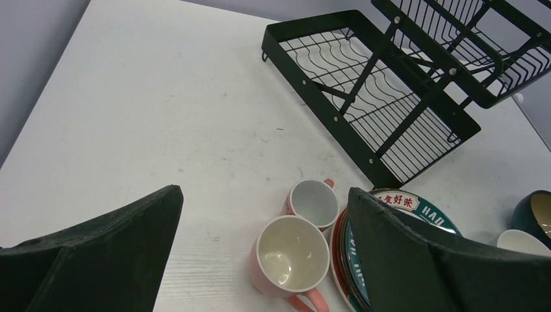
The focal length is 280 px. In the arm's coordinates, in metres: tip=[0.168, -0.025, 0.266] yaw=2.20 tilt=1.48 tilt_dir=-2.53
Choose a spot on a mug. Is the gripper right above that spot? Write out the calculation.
Mug: pixel (290, 251)
Going straight down, the gripper lands at: (220, 281)
Offset right in the picture: about 0.086 m
Offset up in the picture: about 0.038 m
Picture right, in the arm's axes = (cos(yaw), sin(yaw)) = (cos(2.20), sin(2.20)) = (-0.589, 0.808)
Picture up, in the arm's axes = (-sin(yaw), cos(yaw)) = (-0.808, -0.589)
Move = offset right * picture right + offset up * picture up = 0.086 * (-0.589, 0.808) + 0.038 * (-0.808, -0.589) = (-0.081, 0.047) m
Goal = tip + move = (0.168, -0.025) + (-0.081, 0.047) = (0.087, 0.022) m
Distance to move = sqrt((-0.081)^2 + 0.047^2) = 0.094 m
Lined up (within 0.02 m)? 0.094 >= 0.02, so no
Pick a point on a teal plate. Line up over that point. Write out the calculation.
Teal plate: pixel (400, 199)
Going straight down, the gripper lands at: (220, 281)
Offset right in the picture: about 0.261 m
Offset up in the picture: about 0.126 m
Picture right, in the arm's axes = (cos(yaw), sin(yaw)) = (cos(2.20), sin(2.20)) = (-0.589, 0.808)
Picture up, in the arm's axes = (-sin(yaw), cos(yaw)) = (-0.808, -0.589)
Move = offset right * picture right + offset up * picture up = 0.261 * (-0.589, 0.808) + 0.126 * (-0.808, -0.589) = (-0.256, 0.137) m
Goal = tip + move = (0.168, -0.025) + (-0.256, 0.137) = (-0.088, 0.112) m
Distance to move = sqrt((-0.256)^2 + 0.137^2) = 0.290 m
Lined up already (within 0.02 m)? 0.290 >= 0.02, so no
